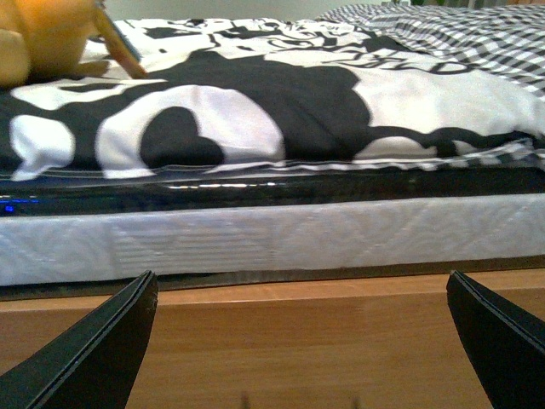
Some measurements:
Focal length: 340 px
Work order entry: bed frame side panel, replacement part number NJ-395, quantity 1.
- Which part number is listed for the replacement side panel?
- The listed part number is NJ-395.
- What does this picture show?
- A gripper's two dark fingers point toward the side of a bed with a wooden frame, a pale mattress, black-and-white bedding and an orange-yellow soft toy at the upper left.
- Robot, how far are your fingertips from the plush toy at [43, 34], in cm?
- roughly 33.7 centimeters
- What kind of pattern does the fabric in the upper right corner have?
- It has a small checked pattern in dark and white.
